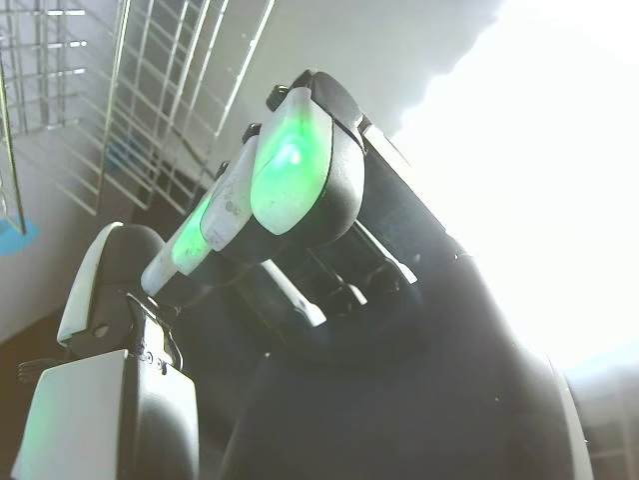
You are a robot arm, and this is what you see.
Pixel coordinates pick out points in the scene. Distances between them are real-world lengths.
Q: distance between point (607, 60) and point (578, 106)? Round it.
5 cm
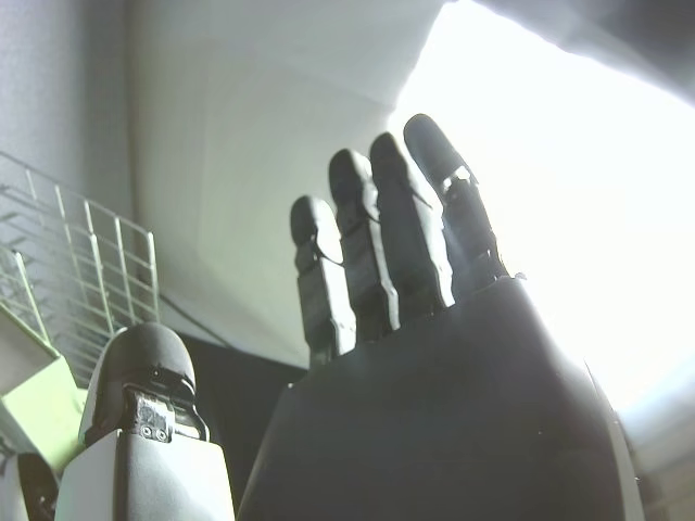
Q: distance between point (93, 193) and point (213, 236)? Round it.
13 cm
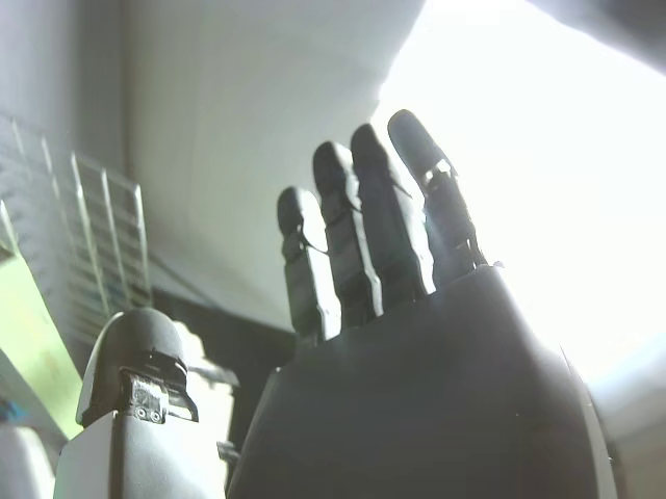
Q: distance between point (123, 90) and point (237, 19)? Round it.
16 cm
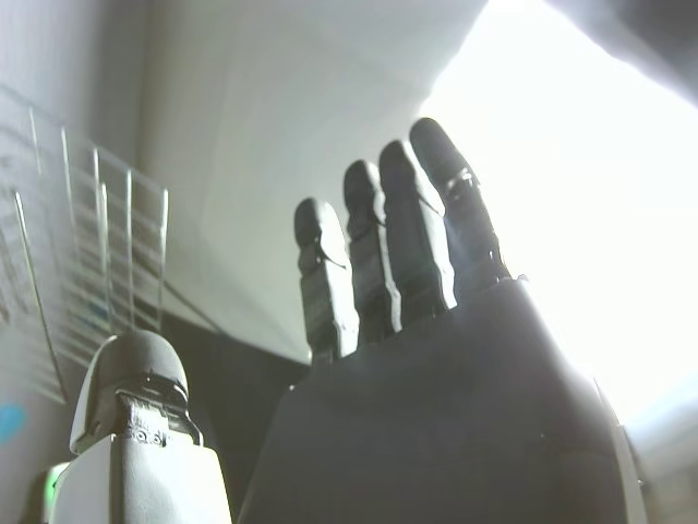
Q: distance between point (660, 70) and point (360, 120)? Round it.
28 cm
